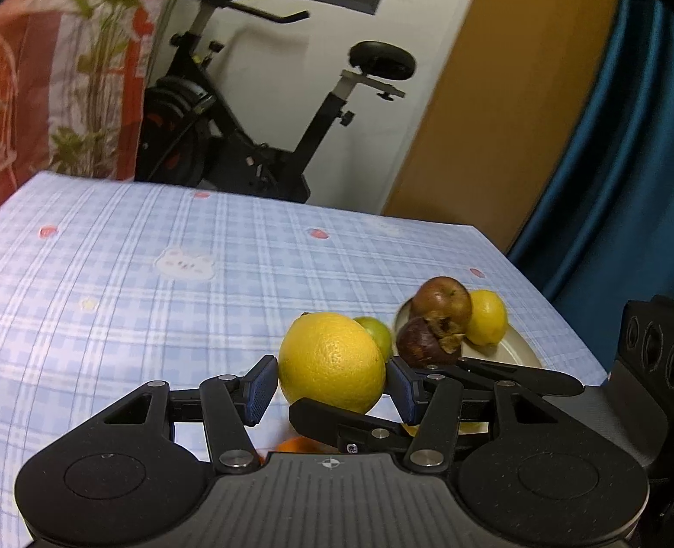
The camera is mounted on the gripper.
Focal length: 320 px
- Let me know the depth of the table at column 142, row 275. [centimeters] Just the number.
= 26.7
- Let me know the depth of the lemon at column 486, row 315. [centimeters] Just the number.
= 30.7
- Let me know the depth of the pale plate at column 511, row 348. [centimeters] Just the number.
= 33.2
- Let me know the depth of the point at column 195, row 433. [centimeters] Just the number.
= 17.4
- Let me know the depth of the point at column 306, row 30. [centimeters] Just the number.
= 97.2
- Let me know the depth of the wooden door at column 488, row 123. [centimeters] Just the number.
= 55.4
